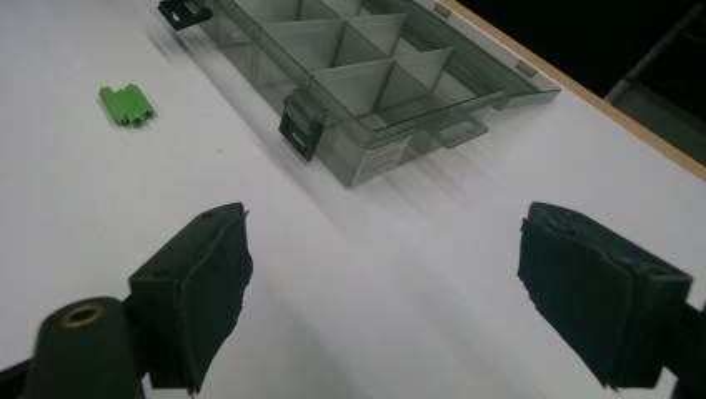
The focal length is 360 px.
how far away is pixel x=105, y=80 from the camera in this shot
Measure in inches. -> 7.8in
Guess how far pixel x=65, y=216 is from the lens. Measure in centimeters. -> 14.4cm
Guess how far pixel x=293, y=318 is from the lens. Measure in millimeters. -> 143mm
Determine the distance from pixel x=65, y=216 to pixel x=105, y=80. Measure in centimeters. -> 9.4cm
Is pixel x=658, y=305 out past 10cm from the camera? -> no
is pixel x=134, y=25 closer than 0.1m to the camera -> no
